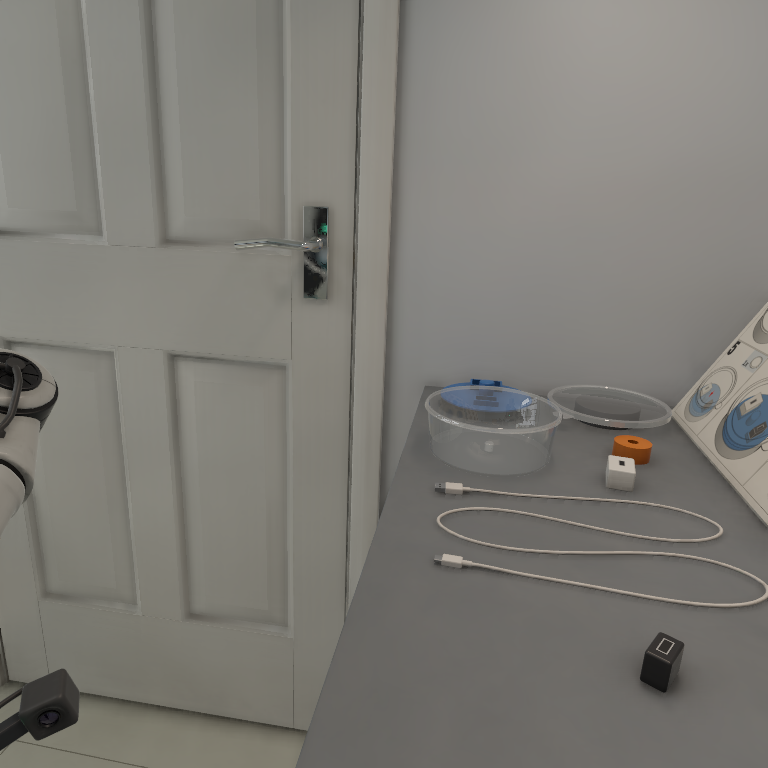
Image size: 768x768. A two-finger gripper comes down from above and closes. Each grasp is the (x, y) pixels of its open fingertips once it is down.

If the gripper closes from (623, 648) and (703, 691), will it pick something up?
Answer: Yes

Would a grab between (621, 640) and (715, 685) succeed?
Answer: Yes

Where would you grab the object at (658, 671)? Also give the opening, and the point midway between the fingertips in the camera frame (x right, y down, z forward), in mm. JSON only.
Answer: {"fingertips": [[630, 654], [693, 686]], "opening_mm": 40, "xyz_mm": [182, 188, 399]}

